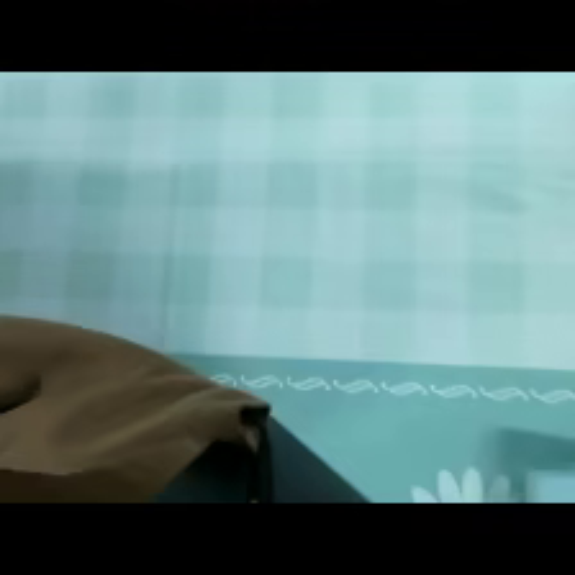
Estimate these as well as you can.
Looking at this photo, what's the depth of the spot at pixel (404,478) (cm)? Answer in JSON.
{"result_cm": 42.8}
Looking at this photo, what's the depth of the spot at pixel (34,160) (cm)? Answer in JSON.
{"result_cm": 51.0}
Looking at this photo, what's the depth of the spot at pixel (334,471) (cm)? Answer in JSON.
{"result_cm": 43.6}
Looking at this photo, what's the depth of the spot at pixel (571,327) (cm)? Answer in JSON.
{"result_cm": 43.8}
